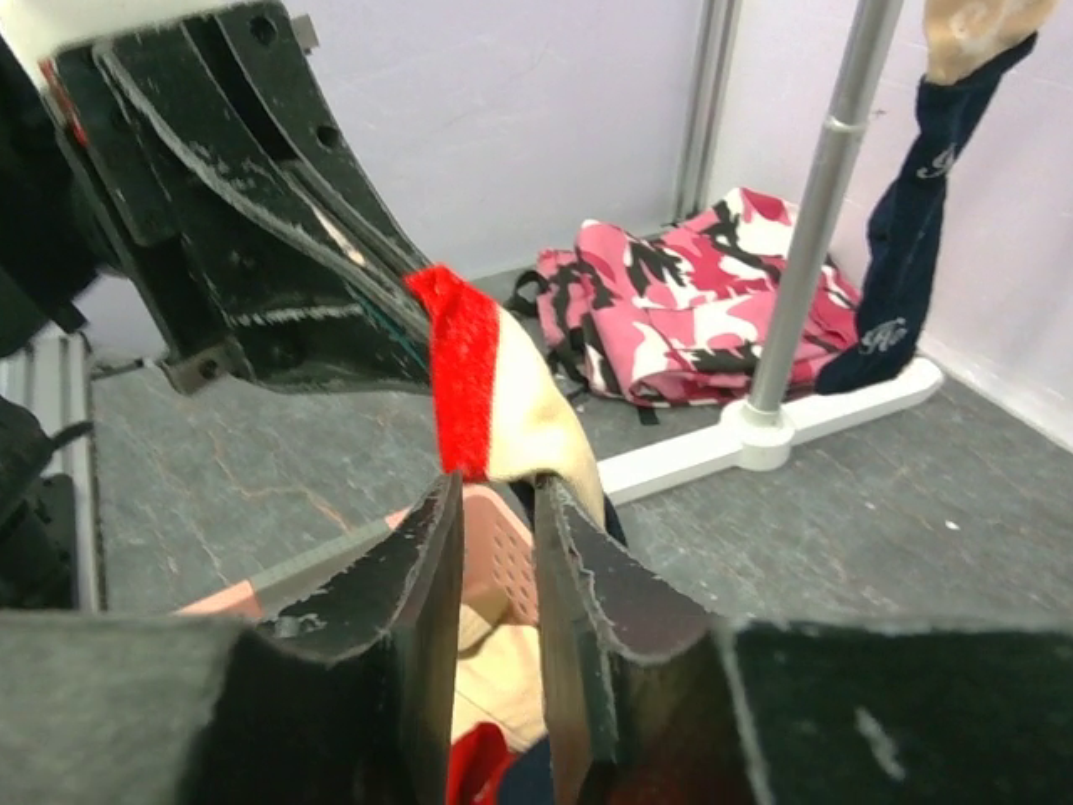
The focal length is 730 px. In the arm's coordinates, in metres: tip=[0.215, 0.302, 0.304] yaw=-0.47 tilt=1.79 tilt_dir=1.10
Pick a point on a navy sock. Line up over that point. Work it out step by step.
Navy sock: at (907, 218)
Spot straight below the gripper: (498, 486)
Gap right in the image ~ 0.175 m
Gap up in the image ~ 0.189 m
Image right, in the arm's axes = (cos(yaw), sin(yaw)) = (cos(-0.47), sin(-0.47)) = (0.892, -0.453)
Image up, in the arm's axes = (-sin(yaw), cos(yaw)) = (0.453, 0.892)
Move = gap right * image right + gap up * image up = 0.175 * (0.892, -0.453) + 0.189 * (0.453, 0.892) = (0.242, 0.089) m
Goal = tip + move = (0.215, 0.302) + (0.242, 0.089) = (0.457, 0.391) m
Length of the move = sqrt(0.242**2 + 0.089**2) = 0.258 m
Lined up already (within 0.02 m)? 0.258 >= 0.02, so no
